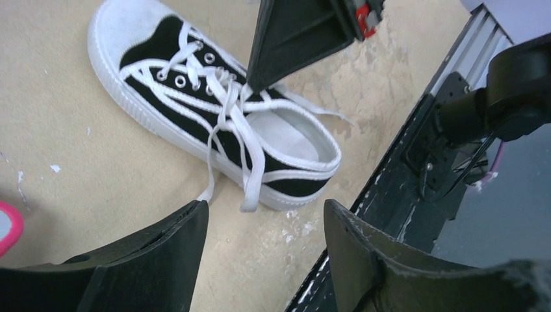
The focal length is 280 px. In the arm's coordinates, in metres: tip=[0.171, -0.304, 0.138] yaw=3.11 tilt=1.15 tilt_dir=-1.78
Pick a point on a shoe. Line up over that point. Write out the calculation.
Shoe: pixel (171, 77)
Where the gripper would land: (220, 219)
Offset right in the image ≈ -0.055 m
Offset up in the image ≈ 0.107 m
Image right, in the arm's axes = (cos(yaw), sin(yaw)) = (cos(3.11), sin(3.11)) = (-1.000, 0.032)
Image up, in the arm's axes = (-sin(yaw), cos(yaw)) = (-0.032, -1.000)
Move = offset right * image right + offset up * image up = -0.055 * (-1.000, 0.032) + 0.107 * (-0.032, -1.000) = (0.052, -0.109) m
Goal = tip + move = (0.171, -0.304) + (0.052, -0.109) = (0.223, -0.413) m
Distance to move = sqrt(0.052^2 + (-0.109)^2) = 0.121 m
Lined up already (within 0.02 m)? 0.121 >= 0.02, so no
